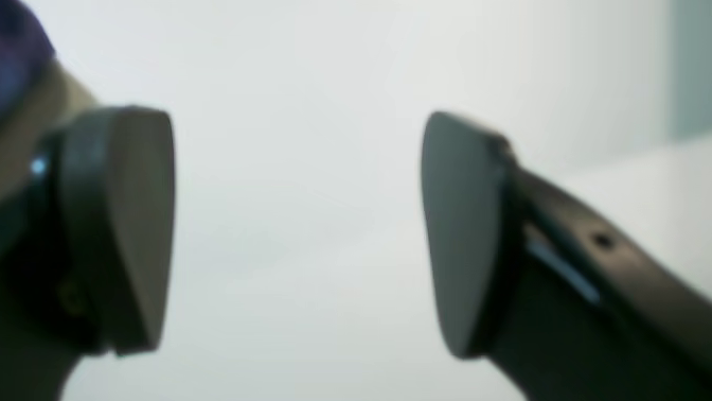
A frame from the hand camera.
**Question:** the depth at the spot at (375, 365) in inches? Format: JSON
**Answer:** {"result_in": 8.3}

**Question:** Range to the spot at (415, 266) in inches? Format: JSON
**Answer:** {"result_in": 8.9}

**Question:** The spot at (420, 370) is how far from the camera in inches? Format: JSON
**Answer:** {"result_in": 8.4}

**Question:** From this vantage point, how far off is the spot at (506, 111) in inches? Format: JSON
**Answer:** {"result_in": 10.2}

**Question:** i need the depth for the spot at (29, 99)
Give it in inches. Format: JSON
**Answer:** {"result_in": 8.1}

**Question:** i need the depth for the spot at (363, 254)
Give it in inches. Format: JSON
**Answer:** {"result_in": 8.7}

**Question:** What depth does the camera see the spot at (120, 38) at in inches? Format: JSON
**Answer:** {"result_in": 8.8}

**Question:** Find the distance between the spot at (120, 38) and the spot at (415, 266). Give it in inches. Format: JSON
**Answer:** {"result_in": 5.8}

